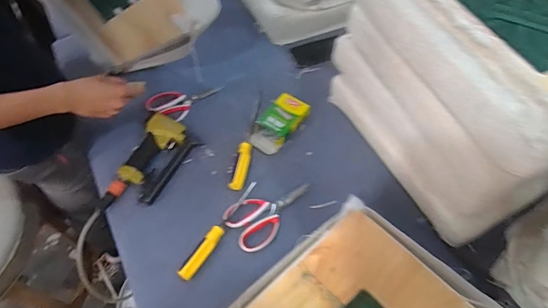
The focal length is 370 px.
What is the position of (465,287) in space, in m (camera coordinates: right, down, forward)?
(0.322, 0.225, 0.617)

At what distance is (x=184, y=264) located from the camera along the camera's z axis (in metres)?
0.70

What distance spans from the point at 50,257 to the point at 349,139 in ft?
4.67

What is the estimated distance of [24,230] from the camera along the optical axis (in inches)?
34.65

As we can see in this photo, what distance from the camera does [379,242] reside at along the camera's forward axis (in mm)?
644

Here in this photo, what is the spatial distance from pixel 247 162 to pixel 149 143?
233 mm

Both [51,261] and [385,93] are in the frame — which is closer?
[385,93]

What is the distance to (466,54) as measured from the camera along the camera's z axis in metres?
0.54

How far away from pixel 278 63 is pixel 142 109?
397 millimetres

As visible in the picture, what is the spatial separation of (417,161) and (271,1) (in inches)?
25.19

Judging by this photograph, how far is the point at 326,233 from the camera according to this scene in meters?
0.67

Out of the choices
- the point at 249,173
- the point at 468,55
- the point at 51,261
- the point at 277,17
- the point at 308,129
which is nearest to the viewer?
the point at 468,55

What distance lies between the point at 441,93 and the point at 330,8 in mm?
554

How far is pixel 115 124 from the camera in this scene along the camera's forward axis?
0.92 m

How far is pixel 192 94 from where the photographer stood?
979mm

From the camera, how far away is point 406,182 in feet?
2.50

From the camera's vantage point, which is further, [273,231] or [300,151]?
[300,151]

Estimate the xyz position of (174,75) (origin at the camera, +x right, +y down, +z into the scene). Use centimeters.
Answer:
(-26.6, -21.1, 98.2)

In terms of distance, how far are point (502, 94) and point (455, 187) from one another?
203 millimetres

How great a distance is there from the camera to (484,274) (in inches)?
27.92

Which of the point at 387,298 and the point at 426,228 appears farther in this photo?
the point at 426,228

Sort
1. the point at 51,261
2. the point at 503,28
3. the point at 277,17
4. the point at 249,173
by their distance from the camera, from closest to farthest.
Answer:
the point at 503,28, the point at 249,173, the point at 277,17, the point at 51,261

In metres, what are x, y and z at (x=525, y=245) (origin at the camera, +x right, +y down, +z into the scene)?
(0.487, 0.178, 0.713)
